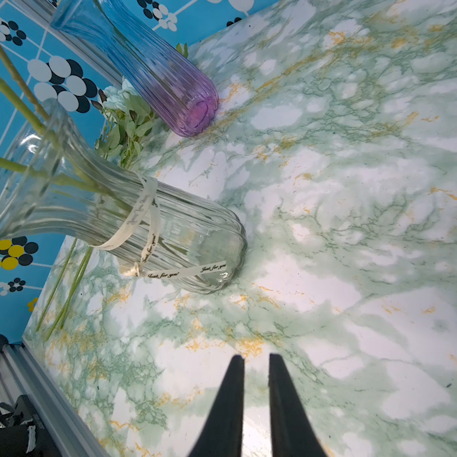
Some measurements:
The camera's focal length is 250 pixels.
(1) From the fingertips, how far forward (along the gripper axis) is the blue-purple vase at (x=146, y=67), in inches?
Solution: 14.1 inches
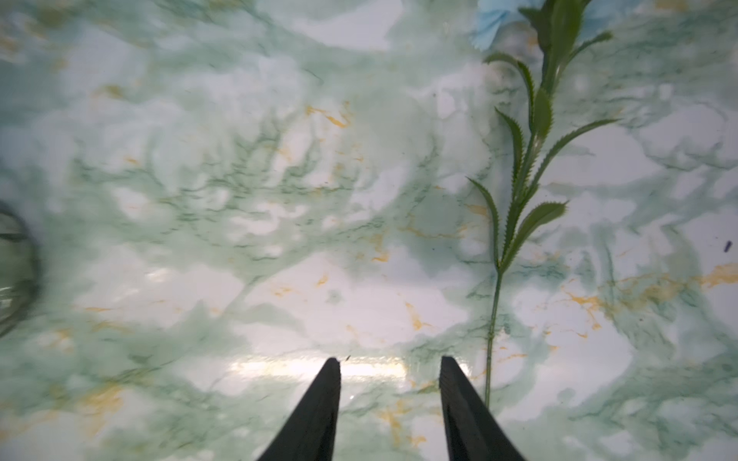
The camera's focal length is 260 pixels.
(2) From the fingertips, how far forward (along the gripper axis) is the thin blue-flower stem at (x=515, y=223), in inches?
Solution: 2.8 inches
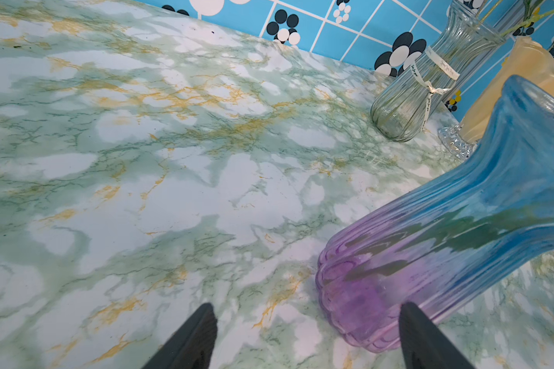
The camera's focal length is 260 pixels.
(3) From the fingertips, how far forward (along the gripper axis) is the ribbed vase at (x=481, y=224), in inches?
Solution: 2.4 inches
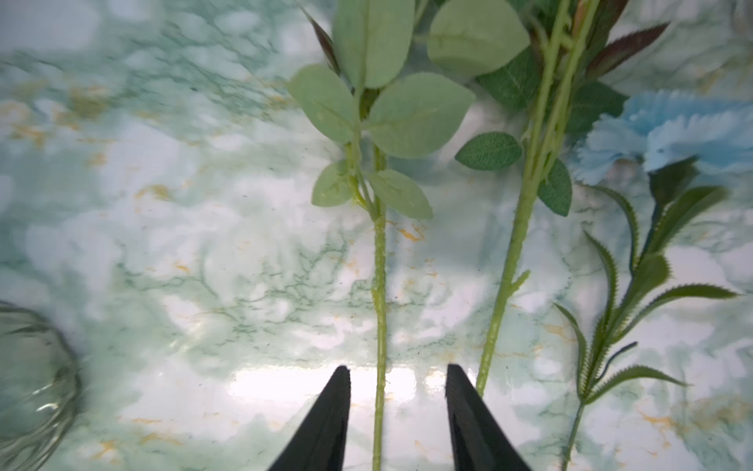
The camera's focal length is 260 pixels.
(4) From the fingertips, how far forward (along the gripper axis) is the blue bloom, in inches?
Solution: 1.8 inches
